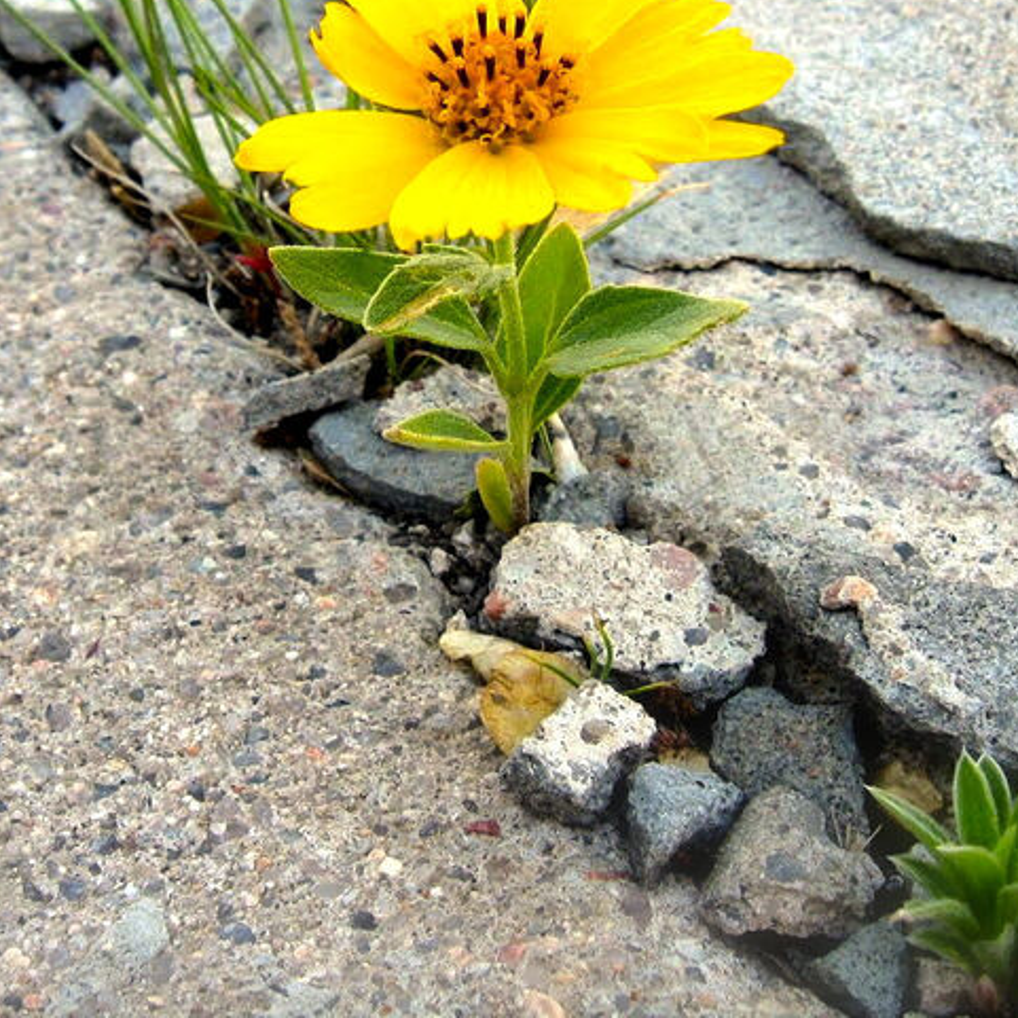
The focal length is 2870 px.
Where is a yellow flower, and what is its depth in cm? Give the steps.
Location: (506, 77)
Endpoints: (235, 155), (788, 60)
Size in pixels = sqrt((788 - 235)^2 + (155 - 60)^2) = 561 px
Physical size: about 3.9 cm
Depth = focal length * physical size / size in pixels = 2870 * 3.9 / 561 = 20.0 cm
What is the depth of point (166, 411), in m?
0.235
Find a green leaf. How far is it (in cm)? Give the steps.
Location: (362, 284)
Endpoints: (269, 250), (485, 337)
Size in pixels = sqrt((485 - 269)^2 + (337 - 250)^2) = 233 px
Physical size: about 1.7 cm
Depth = focal length * physical size / size in pixels = 2870 * 1.7 / 233 = 20.9 cm
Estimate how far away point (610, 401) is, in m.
0.232
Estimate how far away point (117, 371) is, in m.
0.239
